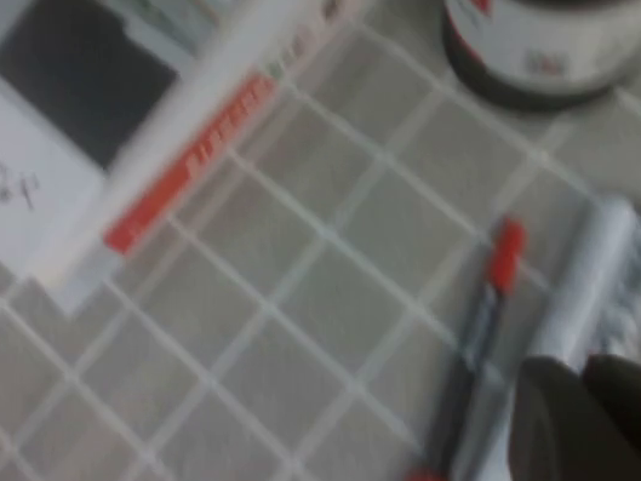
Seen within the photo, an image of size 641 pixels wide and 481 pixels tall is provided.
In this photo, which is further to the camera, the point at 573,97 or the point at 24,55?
the point at 24,55

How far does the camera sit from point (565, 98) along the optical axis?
0.29 meters

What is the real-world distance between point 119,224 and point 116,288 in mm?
31

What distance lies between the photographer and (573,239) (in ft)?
0.96

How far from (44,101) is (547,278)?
0.22 metres

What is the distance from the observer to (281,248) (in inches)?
12.36

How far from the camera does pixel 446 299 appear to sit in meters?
0.30

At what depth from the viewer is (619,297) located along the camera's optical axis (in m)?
0.28

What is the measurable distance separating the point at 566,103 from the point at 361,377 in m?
0.14

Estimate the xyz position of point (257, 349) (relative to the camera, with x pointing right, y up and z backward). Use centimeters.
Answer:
(-2.6, -4.6, -30.4)

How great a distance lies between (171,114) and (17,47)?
0.265ft

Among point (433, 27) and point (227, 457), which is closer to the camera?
point (227, 457)

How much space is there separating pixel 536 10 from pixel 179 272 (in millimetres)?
175

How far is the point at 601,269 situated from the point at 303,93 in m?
0.14

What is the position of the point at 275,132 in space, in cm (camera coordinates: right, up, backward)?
(-2.0, 4.8, -32.9)

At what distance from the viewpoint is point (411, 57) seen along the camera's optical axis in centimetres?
32.4

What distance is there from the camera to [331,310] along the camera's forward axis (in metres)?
0.30

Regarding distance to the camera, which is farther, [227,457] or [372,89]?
[372,89]

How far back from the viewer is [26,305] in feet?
1.07

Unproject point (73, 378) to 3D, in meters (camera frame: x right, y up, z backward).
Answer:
(-0.107, -0.060, -0.313)

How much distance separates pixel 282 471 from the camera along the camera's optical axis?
29.1cm
